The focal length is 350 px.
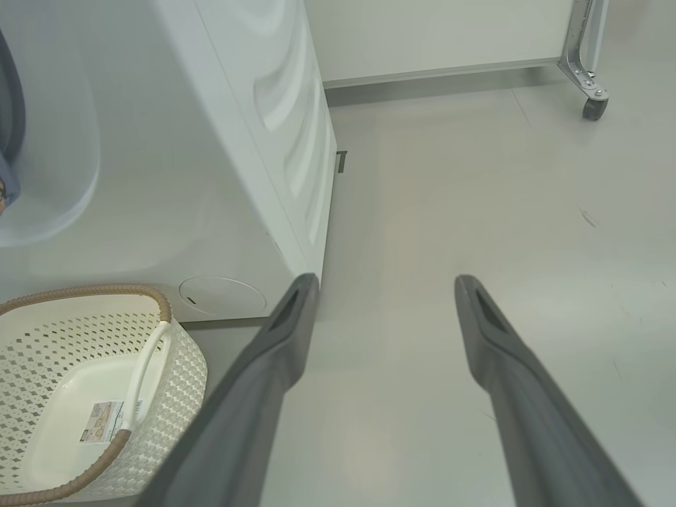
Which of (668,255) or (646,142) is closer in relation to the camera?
(668,255)

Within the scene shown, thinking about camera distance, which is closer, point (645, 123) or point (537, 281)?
point (537, 281)

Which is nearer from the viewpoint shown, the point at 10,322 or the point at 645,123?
the point at 10,322

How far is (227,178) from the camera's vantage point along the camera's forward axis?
0.314m

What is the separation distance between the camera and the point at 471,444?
1.258 ft

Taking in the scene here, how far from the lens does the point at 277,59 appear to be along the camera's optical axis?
0.420m

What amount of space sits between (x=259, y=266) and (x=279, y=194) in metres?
0.087

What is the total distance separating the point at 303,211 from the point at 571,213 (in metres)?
0.456

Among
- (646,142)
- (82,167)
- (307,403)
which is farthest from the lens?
(646,142)

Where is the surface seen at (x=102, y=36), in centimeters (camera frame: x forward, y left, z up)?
(22.9, 15.1, 13.9)

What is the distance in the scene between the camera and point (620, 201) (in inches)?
21.96

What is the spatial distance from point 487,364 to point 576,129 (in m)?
0.838

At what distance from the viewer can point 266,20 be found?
1.278ft

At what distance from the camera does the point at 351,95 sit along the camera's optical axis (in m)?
0.957

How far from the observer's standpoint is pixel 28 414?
19.28 inches

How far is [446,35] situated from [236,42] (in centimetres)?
61.6

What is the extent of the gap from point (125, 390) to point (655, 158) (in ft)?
3.249

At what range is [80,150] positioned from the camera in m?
0.314

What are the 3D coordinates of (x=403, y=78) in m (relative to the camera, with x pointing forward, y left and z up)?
(0.817, -0.156, 0.421)

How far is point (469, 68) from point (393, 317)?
0.654m

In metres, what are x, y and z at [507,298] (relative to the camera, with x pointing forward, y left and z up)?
(0.489, -0.248, -0.066)

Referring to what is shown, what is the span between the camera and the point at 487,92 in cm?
84.7

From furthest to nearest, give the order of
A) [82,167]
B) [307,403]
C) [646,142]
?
[646,142] → [307,403] → [82,167]
